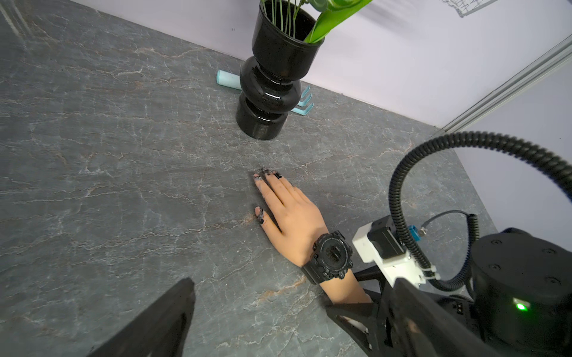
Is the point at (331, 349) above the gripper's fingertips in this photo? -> no
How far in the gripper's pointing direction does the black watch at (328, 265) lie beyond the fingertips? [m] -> 0.112
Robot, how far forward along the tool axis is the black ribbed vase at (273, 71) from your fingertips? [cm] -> 24.5
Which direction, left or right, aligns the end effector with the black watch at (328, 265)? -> right
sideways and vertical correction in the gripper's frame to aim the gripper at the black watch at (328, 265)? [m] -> right 0.049, then down 0.116
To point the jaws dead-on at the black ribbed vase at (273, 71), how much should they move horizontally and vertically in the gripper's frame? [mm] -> left 21, then up 84
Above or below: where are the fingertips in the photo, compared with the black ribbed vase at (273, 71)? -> below
